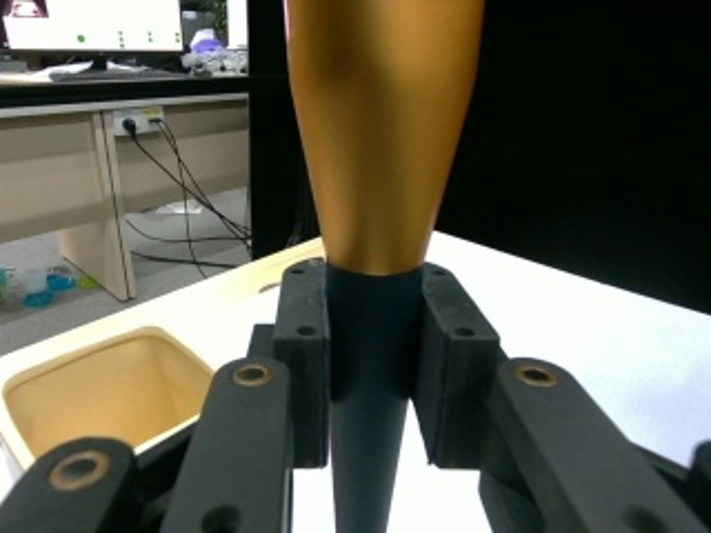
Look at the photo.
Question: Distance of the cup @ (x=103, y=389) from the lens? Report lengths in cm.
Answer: 22.5

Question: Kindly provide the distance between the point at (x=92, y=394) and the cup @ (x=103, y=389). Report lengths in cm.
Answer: 0.5

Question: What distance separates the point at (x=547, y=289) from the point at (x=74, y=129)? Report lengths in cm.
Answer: 142.7

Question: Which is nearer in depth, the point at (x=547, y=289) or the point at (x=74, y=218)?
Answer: point at (x=547, y=289)

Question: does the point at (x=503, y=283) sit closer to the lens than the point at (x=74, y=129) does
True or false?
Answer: true

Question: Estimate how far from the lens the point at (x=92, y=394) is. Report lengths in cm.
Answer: 22.2

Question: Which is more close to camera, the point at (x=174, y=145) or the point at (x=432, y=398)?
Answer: point at (x=432, y=398)

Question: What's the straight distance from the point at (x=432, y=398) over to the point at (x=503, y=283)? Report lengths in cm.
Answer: 49.0

